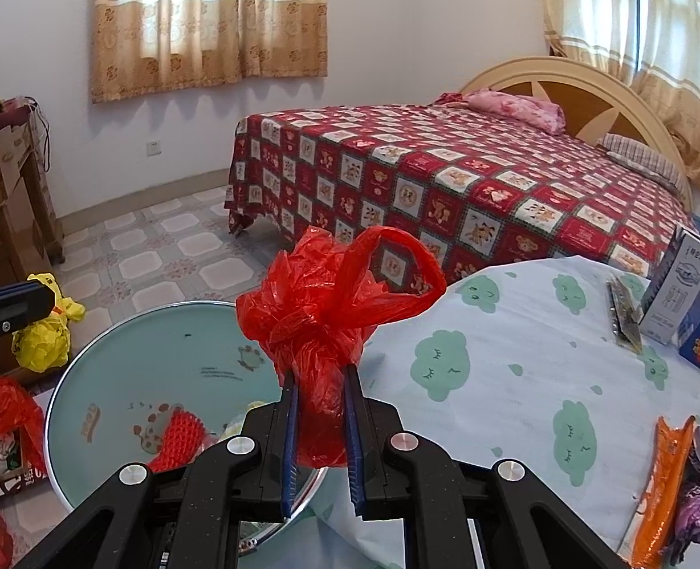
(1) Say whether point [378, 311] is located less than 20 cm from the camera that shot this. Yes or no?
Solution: Yes.
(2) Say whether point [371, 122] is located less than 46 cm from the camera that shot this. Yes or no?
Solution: No.
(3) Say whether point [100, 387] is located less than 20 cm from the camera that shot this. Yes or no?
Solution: No.
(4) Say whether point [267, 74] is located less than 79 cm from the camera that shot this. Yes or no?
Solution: No.
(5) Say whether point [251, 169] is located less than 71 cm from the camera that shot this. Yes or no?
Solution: No.
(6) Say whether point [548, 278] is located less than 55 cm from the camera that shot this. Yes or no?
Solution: Yes.
